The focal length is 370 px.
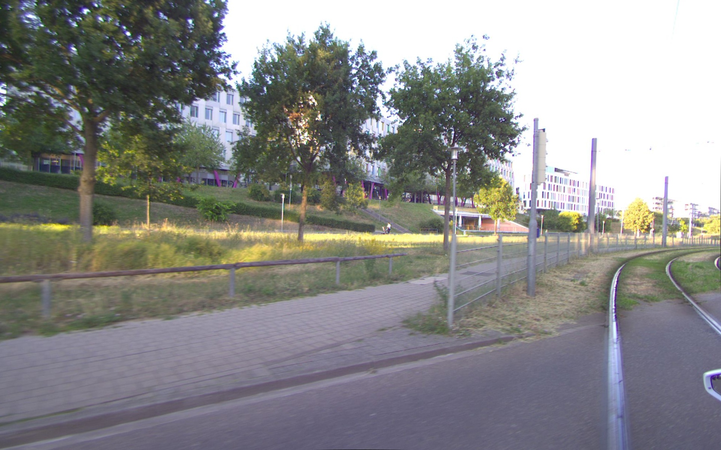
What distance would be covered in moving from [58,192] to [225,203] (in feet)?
56.5

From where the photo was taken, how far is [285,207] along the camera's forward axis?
51.8 m

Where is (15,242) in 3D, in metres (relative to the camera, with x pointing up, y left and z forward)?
(-0.30, 7.66, 8.15)

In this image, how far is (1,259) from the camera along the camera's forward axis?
7.72 metres

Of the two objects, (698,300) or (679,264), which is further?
(679,264)

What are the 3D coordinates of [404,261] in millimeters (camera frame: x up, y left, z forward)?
(-1173, -1491, 13268)

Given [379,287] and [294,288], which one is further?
[379,287]

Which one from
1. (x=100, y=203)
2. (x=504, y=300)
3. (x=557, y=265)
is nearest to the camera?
(x=504, y=300)

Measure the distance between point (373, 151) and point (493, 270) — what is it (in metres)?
13.1

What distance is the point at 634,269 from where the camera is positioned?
1313 cm

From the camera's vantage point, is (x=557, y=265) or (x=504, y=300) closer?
(x=504, y=300)

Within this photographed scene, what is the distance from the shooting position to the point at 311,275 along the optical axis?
8.92 meters

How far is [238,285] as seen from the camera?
282 inches

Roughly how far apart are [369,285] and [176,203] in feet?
146

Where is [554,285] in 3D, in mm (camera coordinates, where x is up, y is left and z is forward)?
(-1311, -4552, 8783)

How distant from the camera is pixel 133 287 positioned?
6.35 metres

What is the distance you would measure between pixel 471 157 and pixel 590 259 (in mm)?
7338

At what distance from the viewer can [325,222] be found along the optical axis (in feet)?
177

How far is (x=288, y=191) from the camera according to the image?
191ft

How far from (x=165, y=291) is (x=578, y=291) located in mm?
8542

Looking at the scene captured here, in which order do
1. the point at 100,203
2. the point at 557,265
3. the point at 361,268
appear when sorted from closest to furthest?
1. the point at 361,268
2. the point at 557,265
3. the point at 100,203

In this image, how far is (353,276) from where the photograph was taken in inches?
355

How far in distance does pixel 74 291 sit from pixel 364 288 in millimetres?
5192
